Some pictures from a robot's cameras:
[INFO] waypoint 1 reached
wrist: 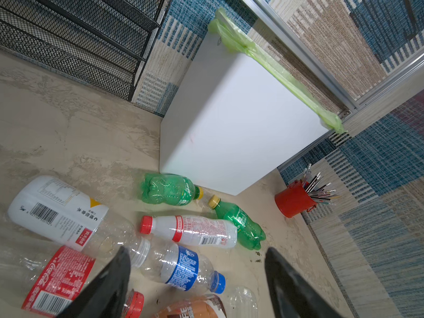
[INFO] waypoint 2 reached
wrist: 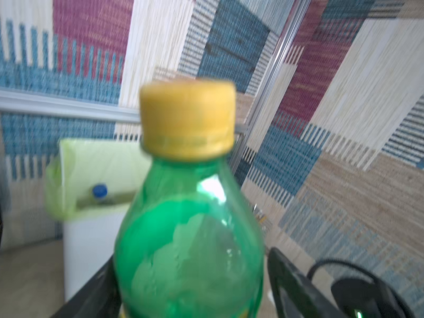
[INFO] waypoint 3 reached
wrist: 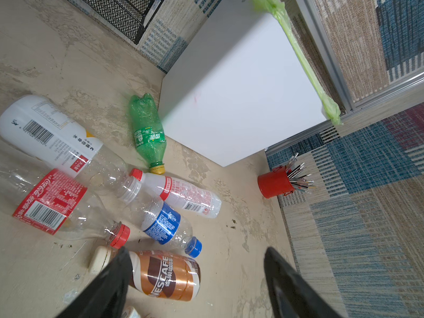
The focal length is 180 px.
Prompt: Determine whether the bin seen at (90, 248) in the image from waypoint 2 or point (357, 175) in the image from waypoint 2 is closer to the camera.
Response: The bin seen at (90, 248) in the image from waypoint 2

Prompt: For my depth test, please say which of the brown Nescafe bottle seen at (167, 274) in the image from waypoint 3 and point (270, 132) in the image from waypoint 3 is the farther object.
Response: Point (270, 132) in the image from waypoint 3

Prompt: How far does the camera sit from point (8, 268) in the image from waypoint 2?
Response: 39.1 centimeters

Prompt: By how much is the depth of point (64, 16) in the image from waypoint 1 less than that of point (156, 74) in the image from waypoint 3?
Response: 16.6 centimeters

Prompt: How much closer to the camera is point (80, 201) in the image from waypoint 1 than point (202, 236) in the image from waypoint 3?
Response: 18.0 centimeters

